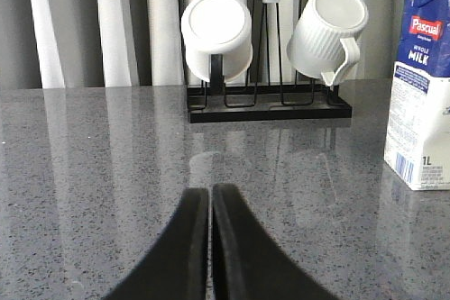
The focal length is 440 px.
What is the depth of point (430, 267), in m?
0.309
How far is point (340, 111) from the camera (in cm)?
59.7
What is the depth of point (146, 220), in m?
0.369
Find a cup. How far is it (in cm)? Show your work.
Pixel: (323, 50)
Edge pixels: (299, 20), (358, 47)
Span in pixels = √((358 − 299)² + (47 − 20)²) = 65 px
Real span ≈ 8.1 cm
Depth = focal length × real span ÷ span in pixels = 440 × 8.1 ÷ 65 = 54.8 cm
